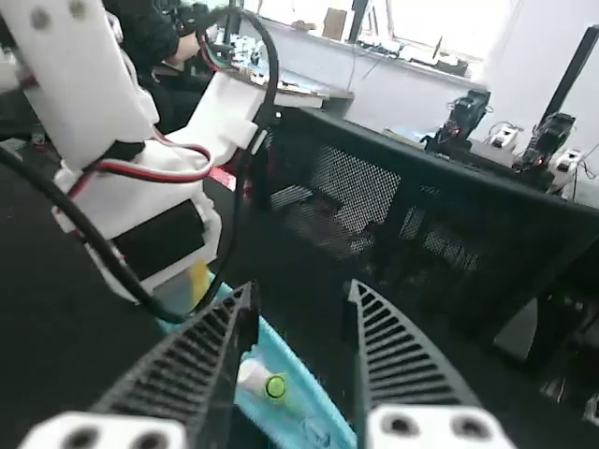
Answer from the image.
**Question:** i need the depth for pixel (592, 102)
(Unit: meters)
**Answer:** around 1.82 m

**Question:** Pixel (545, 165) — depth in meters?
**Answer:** around 1.14 m

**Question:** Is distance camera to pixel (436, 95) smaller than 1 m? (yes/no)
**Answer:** no

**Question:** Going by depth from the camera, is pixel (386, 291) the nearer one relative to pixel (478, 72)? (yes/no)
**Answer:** yes

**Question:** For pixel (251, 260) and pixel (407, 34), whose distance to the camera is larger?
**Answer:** pixel (407, 34)

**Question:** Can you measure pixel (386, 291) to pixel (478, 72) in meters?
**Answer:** around 1.99 m

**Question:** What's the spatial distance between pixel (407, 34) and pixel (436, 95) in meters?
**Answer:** around 0.40 m

